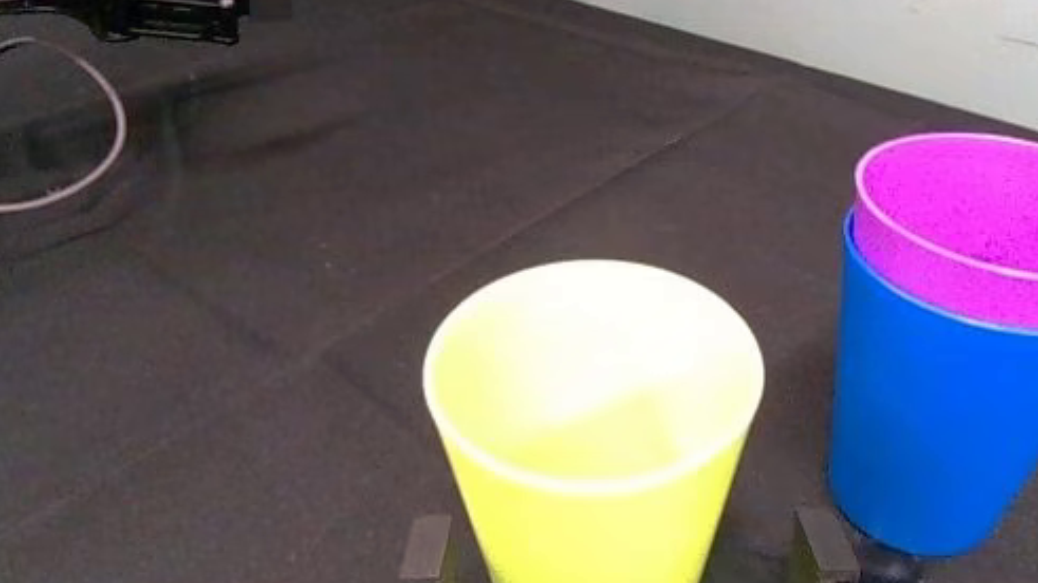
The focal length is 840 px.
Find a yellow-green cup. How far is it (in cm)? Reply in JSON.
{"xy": [597, 385], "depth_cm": 19.3}
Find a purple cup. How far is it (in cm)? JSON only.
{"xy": [1001, 231], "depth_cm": 21.1}
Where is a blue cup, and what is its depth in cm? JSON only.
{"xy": [954, 404], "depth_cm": 17.7}
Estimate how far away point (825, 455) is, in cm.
24.5
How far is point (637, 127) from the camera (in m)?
0.42
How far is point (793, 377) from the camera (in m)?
0.27
